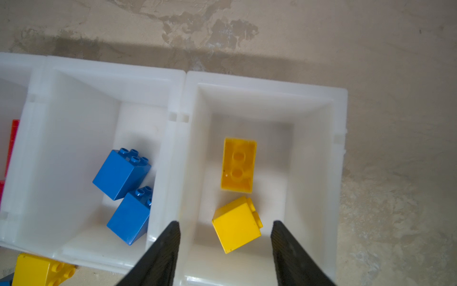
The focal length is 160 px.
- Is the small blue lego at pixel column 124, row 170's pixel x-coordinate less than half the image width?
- yes
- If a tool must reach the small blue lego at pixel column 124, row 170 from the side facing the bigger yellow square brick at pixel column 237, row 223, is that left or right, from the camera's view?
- right
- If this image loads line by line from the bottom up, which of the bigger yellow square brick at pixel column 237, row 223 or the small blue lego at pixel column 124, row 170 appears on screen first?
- the bigger yellow square brick
